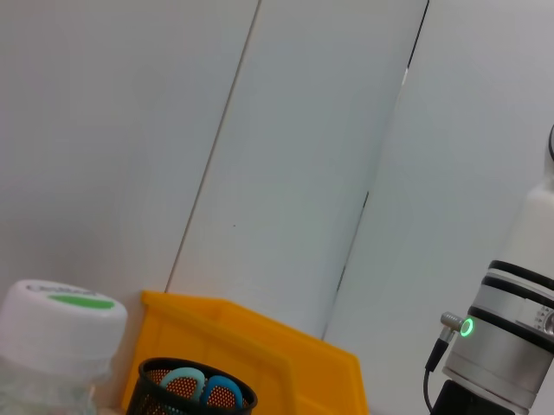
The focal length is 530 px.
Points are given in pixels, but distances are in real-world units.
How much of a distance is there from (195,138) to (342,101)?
0.296 m

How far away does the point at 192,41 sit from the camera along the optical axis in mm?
507

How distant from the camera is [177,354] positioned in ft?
1.638

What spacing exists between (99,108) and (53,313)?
13.49 inches

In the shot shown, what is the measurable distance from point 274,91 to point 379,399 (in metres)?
0.513

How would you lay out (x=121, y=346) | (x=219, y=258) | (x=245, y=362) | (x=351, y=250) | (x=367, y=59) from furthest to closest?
(x=351, y=250), (x=367, y=59), (x=219, y=258), (x=121, y=346), (x=245, y=362)

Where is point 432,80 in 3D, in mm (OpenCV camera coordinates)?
(267, -214, 881)

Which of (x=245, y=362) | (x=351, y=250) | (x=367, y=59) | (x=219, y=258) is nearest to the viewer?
(x=245, y=362)

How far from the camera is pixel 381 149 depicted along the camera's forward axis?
0.903 meters

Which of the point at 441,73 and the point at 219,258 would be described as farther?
the point at 441,73

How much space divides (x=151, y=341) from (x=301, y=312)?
13.58 inches

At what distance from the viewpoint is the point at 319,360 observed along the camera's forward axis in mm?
553

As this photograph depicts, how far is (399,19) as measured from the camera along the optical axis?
0.838 metres

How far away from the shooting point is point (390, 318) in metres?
0.847

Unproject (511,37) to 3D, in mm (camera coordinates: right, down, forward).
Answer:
(373, -268, 828)

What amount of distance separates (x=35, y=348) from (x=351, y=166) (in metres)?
0.729

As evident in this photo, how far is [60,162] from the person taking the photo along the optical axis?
0.426 m

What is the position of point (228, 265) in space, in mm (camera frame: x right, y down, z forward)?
(-52, 69, 638)

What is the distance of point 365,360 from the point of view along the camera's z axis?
2.807ft

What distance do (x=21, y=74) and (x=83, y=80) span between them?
51mm

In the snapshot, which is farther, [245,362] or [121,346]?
[121,346]

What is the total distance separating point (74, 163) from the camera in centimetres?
43.7

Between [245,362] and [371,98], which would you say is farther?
[371,98]
